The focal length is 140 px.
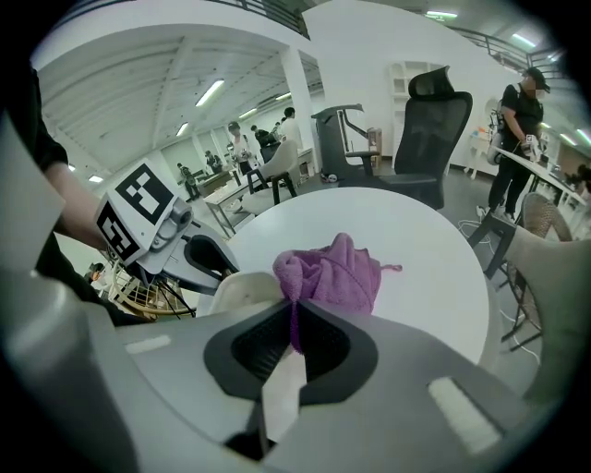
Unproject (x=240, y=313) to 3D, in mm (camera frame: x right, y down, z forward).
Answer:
(-34, 52, 78)

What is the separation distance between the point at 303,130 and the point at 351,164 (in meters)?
1.160

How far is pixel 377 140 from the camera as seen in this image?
6.734 feet

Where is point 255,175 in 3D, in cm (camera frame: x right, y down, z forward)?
(-37.4, -52.4, 125.6)

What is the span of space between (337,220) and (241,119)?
6.149 metres

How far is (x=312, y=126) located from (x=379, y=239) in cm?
270.9

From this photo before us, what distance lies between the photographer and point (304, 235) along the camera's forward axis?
0.290 m

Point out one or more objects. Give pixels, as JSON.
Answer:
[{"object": "crumpled purple cloth", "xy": [332, 272]}]

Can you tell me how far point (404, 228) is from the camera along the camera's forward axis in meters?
0.220

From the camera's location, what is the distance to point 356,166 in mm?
1854

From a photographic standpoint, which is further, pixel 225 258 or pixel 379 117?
pixel 379 117

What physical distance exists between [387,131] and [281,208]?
312.5cm

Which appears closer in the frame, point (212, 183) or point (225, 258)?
point (225, 258)

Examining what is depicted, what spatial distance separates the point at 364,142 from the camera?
1.664 metres

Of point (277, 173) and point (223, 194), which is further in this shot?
point (223, 194)

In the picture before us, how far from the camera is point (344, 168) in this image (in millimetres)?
1941

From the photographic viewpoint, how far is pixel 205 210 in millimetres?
3403

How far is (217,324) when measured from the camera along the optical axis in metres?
0.062
